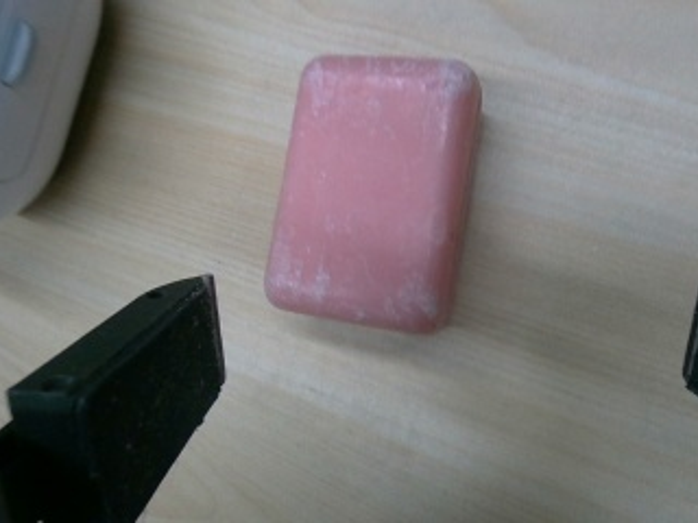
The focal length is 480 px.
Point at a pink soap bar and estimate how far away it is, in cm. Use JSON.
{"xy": [376, 190], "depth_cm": 13.0}
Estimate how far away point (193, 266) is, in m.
0.18
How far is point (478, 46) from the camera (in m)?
0.16
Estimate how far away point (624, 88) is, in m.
0.15
